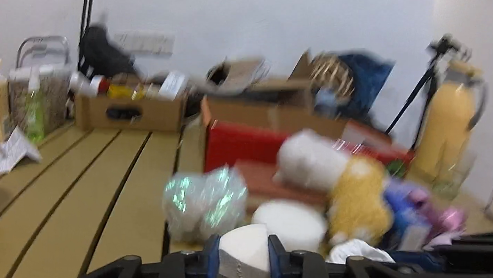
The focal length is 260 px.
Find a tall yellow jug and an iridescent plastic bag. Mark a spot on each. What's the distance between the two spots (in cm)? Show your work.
Tall yellow jug: at (451, 118), depth ≈ 45.7 cm
Iridescent plastic bag: at (201, 206), depth ≈ 19.2 cm
Offset in the image plane ≈ 54.4 cm
Depth offset = 45.7 − 19.2 = 26.5 cm
Distance = √(offset in the image plane² + depth offset²) = √(54.4² + 26.5²) = 60.5 cm
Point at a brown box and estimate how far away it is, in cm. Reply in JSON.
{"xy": [161, 115], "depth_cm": 45.1}
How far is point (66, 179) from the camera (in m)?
0.27
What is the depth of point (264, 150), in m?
0.31
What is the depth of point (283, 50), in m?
1.01
